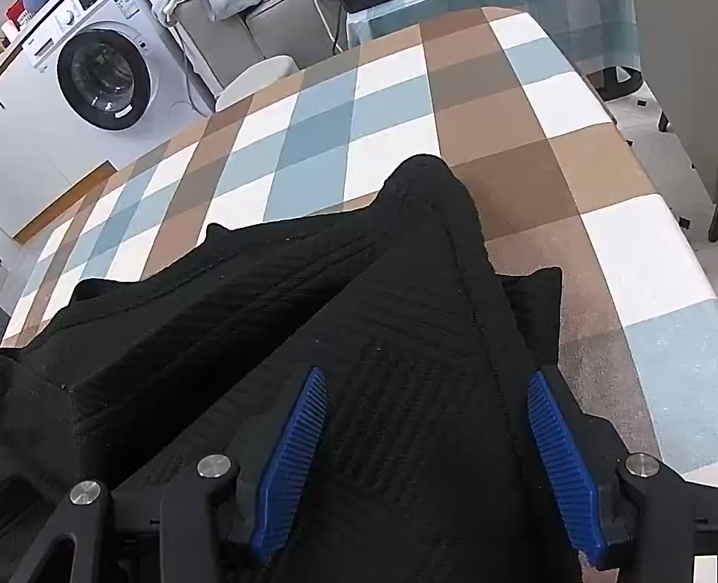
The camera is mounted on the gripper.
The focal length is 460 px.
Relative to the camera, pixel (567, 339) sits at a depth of 19cm.
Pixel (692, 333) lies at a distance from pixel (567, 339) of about 6cm.
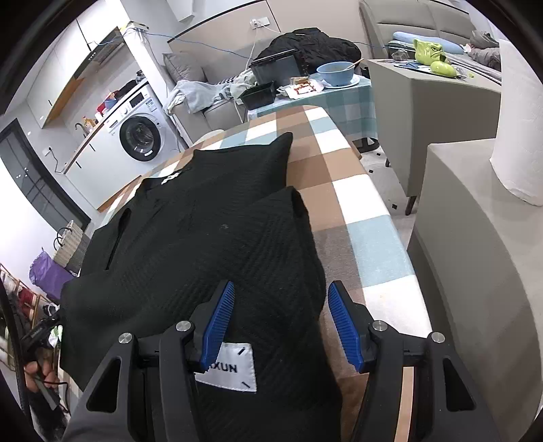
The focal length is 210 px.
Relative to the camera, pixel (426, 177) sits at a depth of 18cm.
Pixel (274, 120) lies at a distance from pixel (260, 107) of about 56cm.
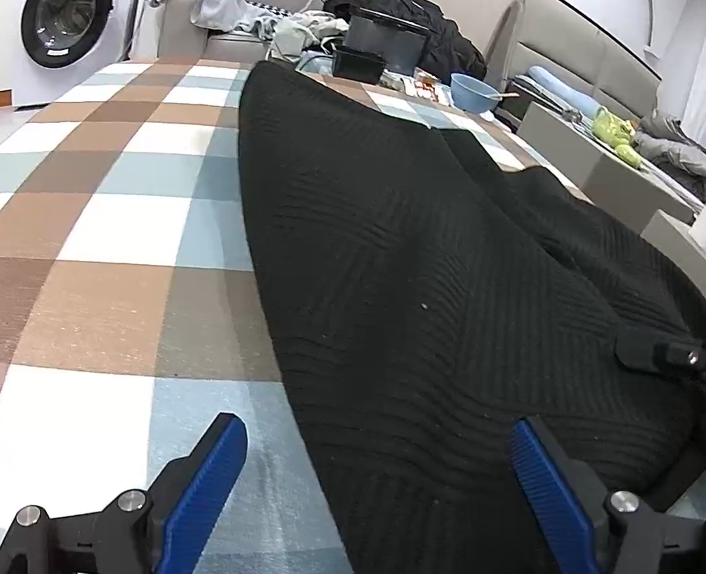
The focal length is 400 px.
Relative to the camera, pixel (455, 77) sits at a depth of 123cm.
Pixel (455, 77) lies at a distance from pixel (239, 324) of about 135cm.
